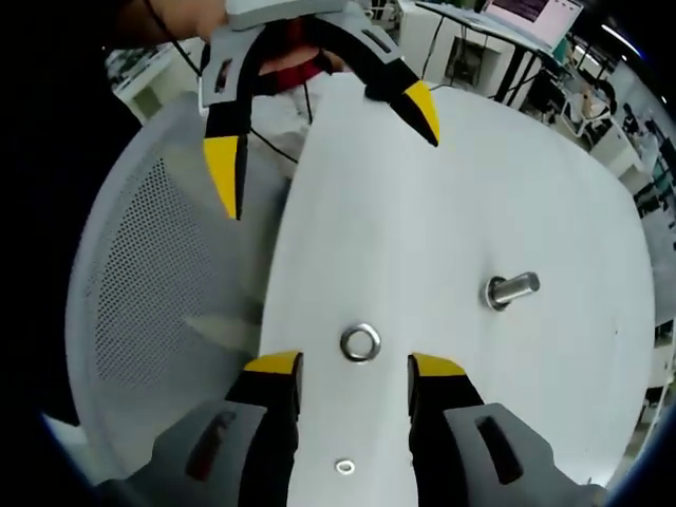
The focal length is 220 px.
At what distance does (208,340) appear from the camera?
17.0cm

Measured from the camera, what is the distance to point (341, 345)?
0.607 ft

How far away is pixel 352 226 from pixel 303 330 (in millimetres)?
110

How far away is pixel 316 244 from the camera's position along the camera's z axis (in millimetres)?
217

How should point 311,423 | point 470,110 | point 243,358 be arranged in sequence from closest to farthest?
point 311,423, point 243,358, point 470,110

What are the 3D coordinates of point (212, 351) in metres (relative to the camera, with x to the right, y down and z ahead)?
(-0.126, 0.088, 0.172)

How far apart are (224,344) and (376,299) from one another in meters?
0.153

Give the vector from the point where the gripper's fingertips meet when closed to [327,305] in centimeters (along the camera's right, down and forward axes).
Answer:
(-2.0, -1.9, 7.3)

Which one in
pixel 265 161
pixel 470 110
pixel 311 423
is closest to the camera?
pixel 311 423

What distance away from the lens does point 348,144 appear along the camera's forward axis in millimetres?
260

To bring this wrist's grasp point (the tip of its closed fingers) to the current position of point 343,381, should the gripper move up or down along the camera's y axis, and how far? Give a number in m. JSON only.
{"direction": "down", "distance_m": 0.046}

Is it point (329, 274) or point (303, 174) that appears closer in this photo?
point (329, 274)

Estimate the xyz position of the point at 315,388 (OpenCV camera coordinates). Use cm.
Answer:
(-2.7, 11.5, 17.4)

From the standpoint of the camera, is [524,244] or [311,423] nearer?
[311,423]

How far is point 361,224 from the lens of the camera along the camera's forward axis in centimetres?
22.3

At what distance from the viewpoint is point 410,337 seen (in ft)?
0.611

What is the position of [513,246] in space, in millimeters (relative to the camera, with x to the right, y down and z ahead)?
(197, -14, 210)

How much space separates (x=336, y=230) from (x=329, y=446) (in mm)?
213

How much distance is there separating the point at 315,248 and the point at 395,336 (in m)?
0.111

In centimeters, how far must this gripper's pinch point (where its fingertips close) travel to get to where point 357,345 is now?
6.2

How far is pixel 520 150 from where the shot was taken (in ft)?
0.861

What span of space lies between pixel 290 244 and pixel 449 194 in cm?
18.4

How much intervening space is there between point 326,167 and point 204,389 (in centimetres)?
27.6

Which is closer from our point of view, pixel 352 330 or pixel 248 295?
pixel 352 330

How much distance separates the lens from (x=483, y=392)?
0.162 metres

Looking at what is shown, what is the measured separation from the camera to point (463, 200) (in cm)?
23.0

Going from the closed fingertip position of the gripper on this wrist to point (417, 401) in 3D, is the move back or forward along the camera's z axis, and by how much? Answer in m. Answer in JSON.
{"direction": "back", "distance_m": 0.059}
